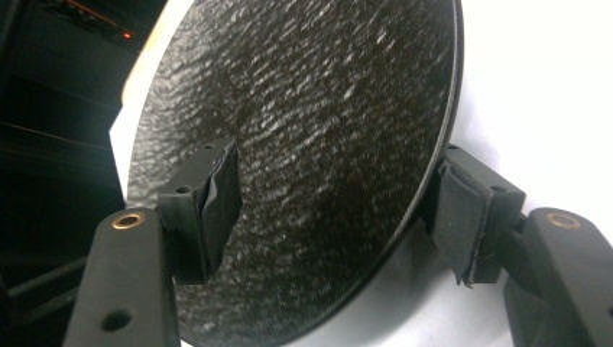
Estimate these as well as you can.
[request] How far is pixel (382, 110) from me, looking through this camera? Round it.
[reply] ~10 centimeters
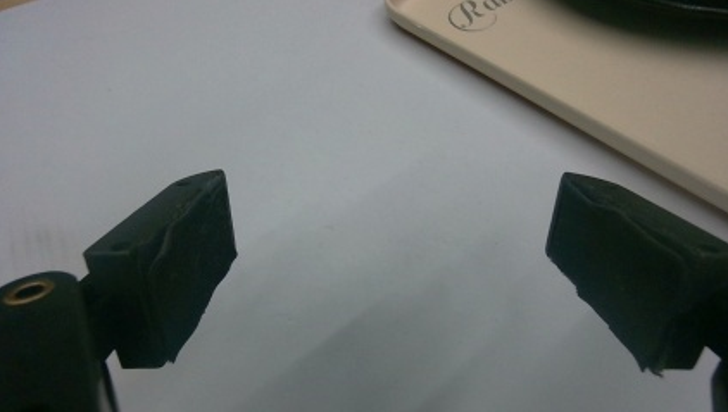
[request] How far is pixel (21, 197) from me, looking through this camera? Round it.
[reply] ~18 centimeters
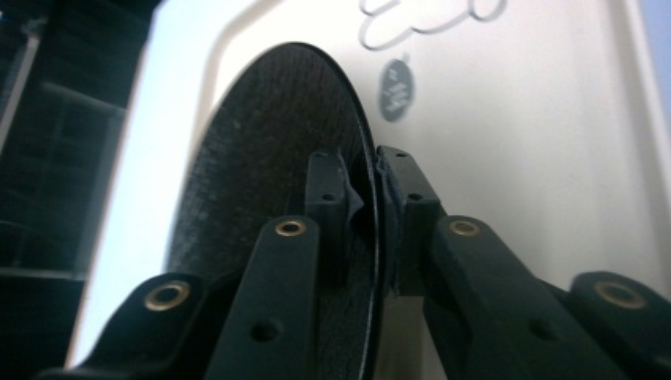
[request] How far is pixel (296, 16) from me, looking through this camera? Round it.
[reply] ~24 centimeters
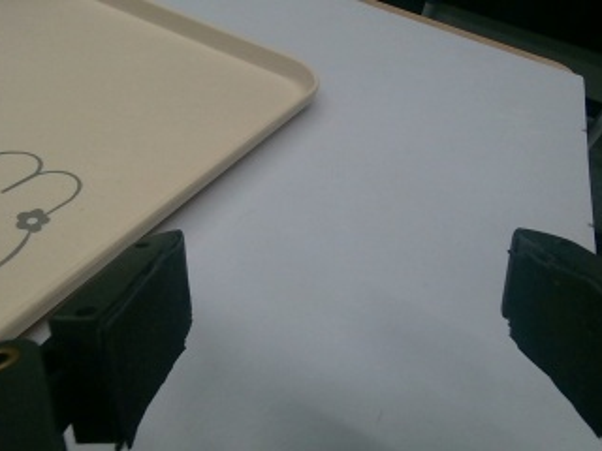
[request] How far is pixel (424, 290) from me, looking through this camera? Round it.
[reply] ~17 centimeters
